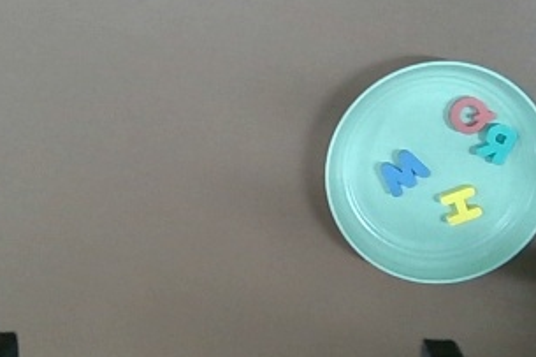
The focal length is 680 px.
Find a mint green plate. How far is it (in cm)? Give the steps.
Pixel: (405, 234)
Endpoints: (441, 62), (441, 282)
Apparent size = 282 - 62 = 220 px
Physical size: about 19.7 cm
Distance from the camera = focal length * physical size / apparent size = 680 * 19.7 / 220 = 60.9 cm
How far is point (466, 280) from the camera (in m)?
0.635
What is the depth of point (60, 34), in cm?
60.7
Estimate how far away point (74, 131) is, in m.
0.622
